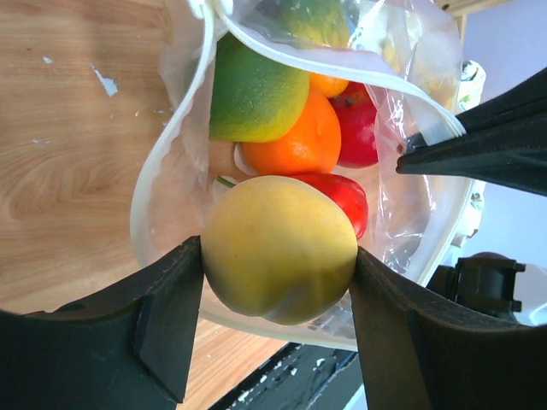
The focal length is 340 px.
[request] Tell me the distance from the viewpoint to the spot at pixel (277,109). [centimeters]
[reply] about 19.2 centimeters
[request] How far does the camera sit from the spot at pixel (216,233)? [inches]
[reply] about 4.7 inches
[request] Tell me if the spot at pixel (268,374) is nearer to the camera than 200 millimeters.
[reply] no
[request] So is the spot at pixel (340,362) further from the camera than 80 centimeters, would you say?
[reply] no
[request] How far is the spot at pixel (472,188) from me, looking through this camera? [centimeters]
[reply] about 15.8 centimeters
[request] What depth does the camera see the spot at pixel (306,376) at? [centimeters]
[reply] about 33.1 centimeters
